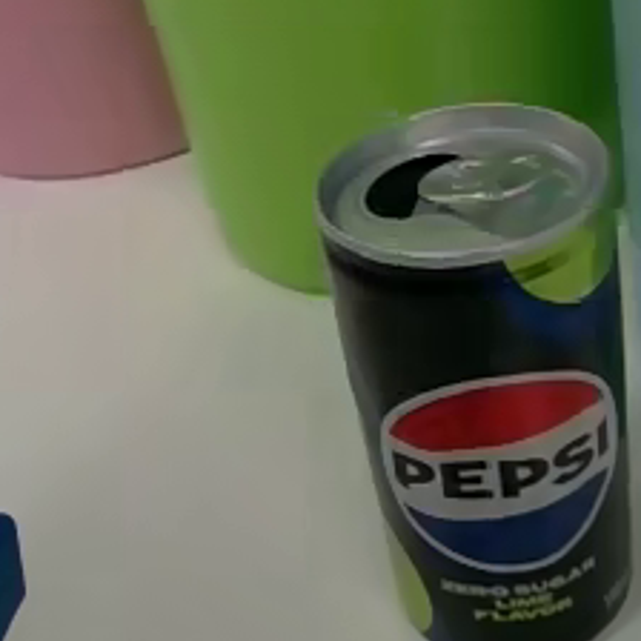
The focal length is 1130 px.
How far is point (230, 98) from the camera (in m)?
0.328
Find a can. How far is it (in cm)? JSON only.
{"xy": [473, 296], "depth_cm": 18.1}
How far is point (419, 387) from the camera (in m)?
0.191
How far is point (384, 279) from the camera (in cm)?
18.3
